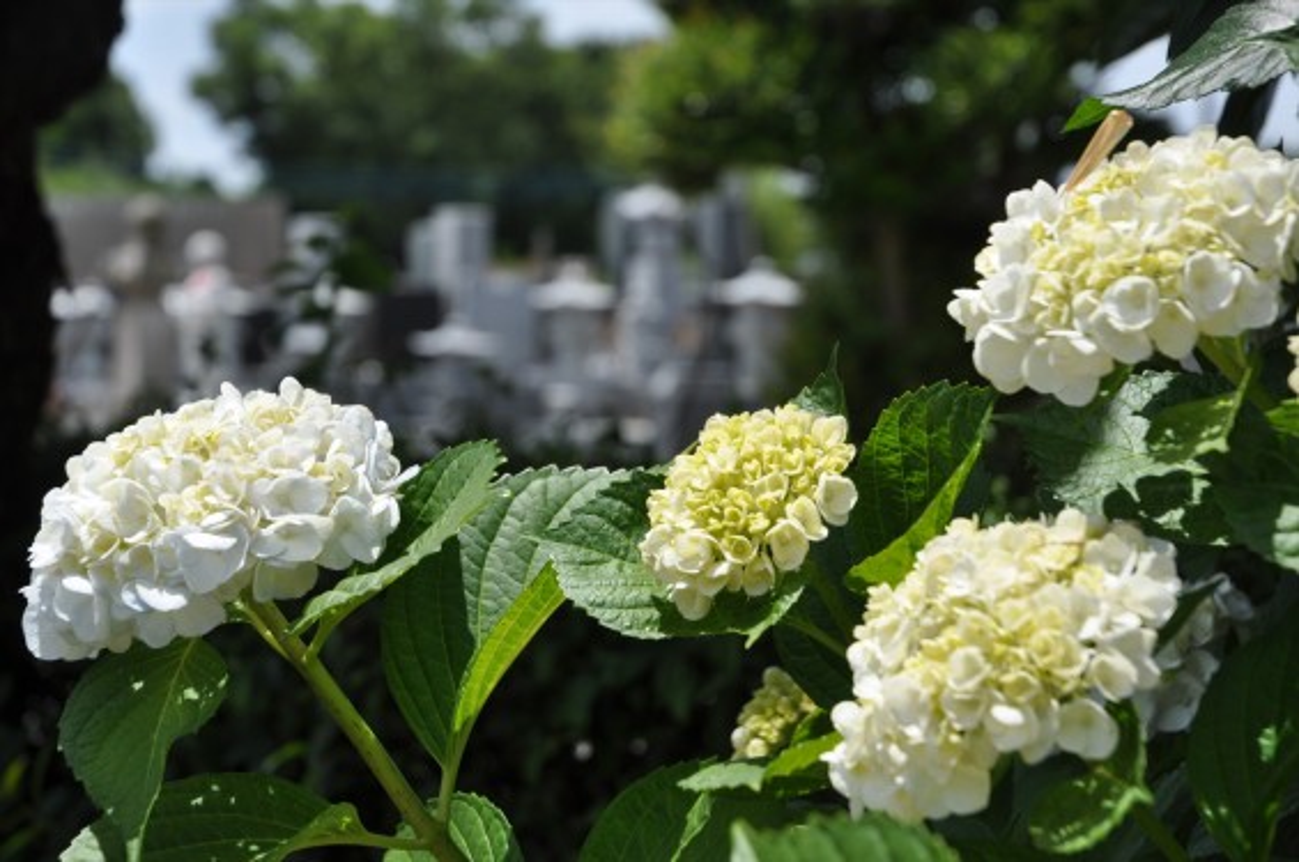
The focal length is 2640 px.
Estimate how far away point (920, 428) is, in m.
1.001
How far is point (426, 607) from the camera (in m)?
1.091
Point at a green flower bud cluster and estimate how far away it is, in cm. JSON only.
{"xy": [771, 716], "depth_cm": 106.5}
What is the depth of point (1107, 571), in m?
0.872
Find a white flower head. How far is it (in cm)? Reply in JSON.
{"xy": [208, 516], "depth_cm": 97.6}
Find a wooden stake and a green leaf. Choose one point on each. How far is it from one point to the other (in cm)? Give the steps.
Wooden stake: pixel (1100, 145), depth ≈ 98.7 cm
Green leaf: pixel (477, 605), depth ≈ 109.4 cm
Gap in the image plane ≈ 30.0 cm
Depth gap = 109.4 - 98.7 = 10.7 cm
Straight-line distance = √(gap in the image plane² + depth gap²) = √(30.0² + 10.7²) = 31.9 cm
